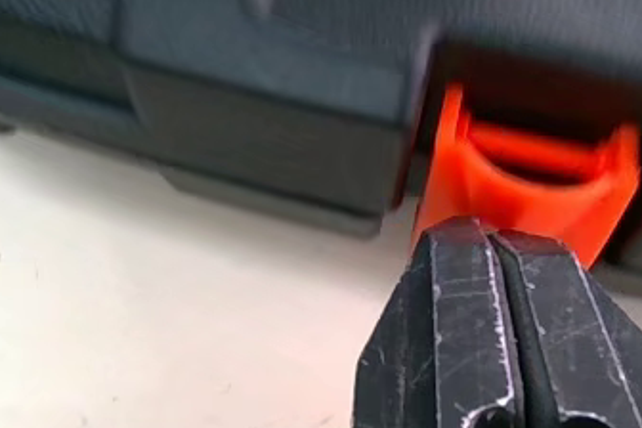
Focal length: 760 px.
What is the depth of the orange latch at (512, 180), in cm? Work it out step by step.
True span ≈ 2.6 cm
Edges: (432, 162), (628, 207)
Apparent span = √((628 - 432)² + (207 - 162)²) = 201 px
Depth = focal length · true span / apparent span = 760 · 2.6 / 201 = 9.8 cm
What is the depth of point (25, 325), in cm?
14.0
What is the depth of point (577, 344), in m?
0.069
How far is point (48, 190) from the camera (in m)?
0.147
